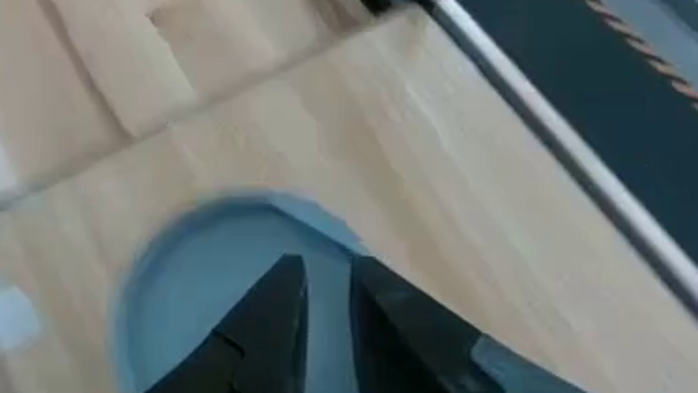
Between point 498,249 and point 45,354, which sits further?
point 498,249

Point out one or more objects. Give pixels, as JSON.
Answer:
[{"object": "blue-topped can", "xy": [184, 311]}]

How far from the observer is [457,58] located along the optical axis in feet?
0.794

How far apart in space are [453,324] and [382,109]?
0.512 feet

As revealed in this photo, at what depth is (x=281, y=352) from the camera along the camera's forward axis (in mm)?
71

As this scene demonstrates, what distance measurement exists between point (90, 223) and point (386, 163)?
0.342ft

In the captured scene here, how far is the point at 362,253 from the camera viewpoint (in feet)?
0.666

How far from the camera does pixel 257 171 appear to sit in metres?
0.214

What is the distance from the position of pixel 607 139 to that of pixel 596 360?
117.2 centimetres

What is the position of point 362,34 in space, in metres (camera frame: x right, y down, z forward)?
(0.005, -0.064, 0.244)

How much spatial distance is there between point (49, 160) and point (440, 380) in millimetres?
238

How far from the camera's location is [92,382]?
0.587 ft

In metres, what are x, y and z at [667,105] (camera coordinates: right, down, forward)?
(0.647, -0.187, 1.328)

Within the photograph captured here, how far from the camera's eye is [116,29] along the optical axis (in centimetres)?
28.9

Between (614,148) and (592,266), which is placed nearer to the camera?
(592,266)

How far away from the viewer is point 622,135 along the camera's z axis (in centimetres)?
128.5

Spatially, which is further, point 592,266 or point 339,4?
point 339,4

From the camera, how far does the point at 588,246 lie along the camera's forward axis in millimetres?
214
